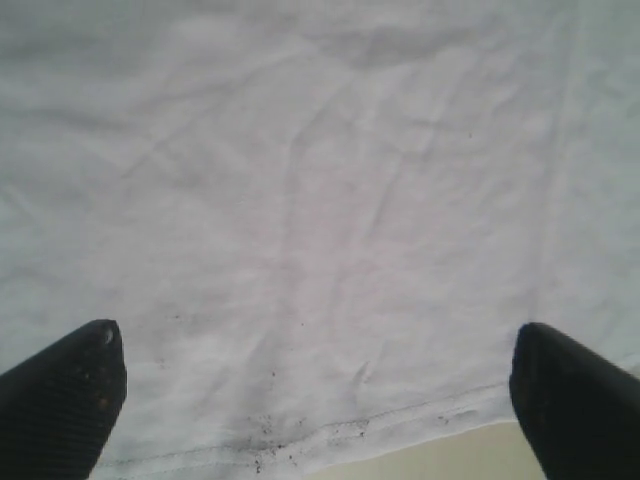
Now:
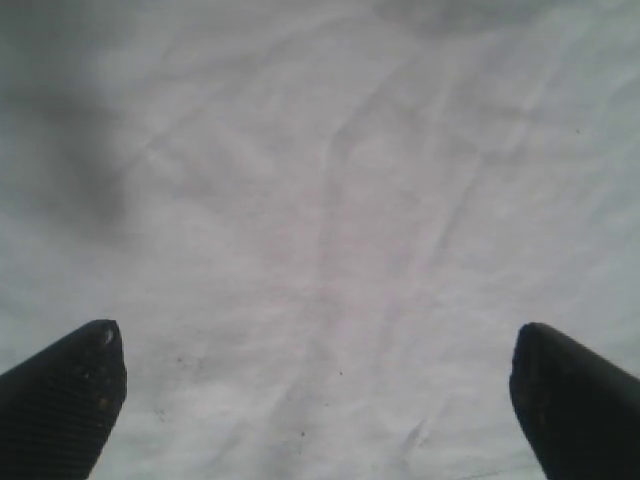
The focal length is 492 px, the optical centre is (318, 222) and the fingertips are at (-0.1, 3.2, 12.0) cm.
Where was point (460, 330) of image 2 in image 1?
[392, 288]
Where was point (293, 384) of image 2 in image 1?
[265, 335]
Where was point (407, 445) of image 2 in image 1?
[355, 382]
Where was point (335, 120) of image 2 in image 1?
[293, 129]
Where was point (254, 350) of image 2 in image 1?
[234, 307]
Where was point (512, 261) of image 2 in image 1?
[428, 234]
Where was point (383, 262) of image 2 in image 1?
[332, 236]
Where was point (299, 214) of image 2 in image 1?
[267, 200]
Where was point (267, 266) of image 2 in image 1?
[243, 241]
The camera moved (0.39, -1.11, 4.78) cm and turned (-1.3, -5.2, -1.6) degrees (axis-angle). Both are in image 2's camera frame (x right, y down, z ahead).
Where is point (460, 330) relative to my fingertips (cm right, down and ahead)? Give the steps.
In image 1: (392, 288)
Lens distortion: small
Without the rotation = (392, 288) rotated by (1.3, 5.2, 1.6) degrees = (436, 280)
Parallax in y = 280 − 330 = -50 px
Pixels from centre = 280 − 222 = 58 px
Depth = (focal length × move down − pixels from centre × move ahead) / parallax = (492 × (-1.11) − 58 × 4.78) / (-50) = (-546.12 − 277.24) / (-50) = -823.36 / (-50) = 16.5 cm
Right of the camera = (x − centre x) × depth / focal length = (460 − 318) × 16.5 / 492 = 4.8 cm
Down from the camera = (y − centre y) × depth / focal length = (330 − 222) × 16.5 / 492 = 3.6 cm
From the fingertips = (right, down, depth) − fingertips = (4.8, 3.6, 16.5) − (-0.1, 3.2, 12.0) = (4.9, 0.4, 4.5) cm
Between the fingers? no
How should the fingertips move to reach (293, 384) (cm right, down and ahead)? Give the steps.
In image 1: (265, 335)
Lens distortion: small
Without the rotation = (265, 335) rotated by (1.3, 5.2, 1.6) degrees = (307, 322)
Parallax in y = 322 − 384 = -62 px
Pixels from centre = 322 − 222 = 100 px
Depth = (focal length × move down − pixels from centre × move ahead) / parallax = (492 × (-1.11) − 100 × 4.78) / (-62) = (-546.12 − 478) / (-62) = -1024.12 / (-62) = 16.5 cm
Right of the camera = (x − centre x) × depth / focal length = (293 − 318) × 16.5 / 492 = -0.8 cm
Down from the camera = (y − centre y) × depth / focal length = (384 − 222) × 16.5 / 492 = 5.4 cm
From the fingertips = (right, down, depth) − fingertips = (-0.8, 5.4, 16.5) − (-0.1, 3.2, 12.0) = (-0.7, 2.2, 4.5) cm
Between the fingers? no
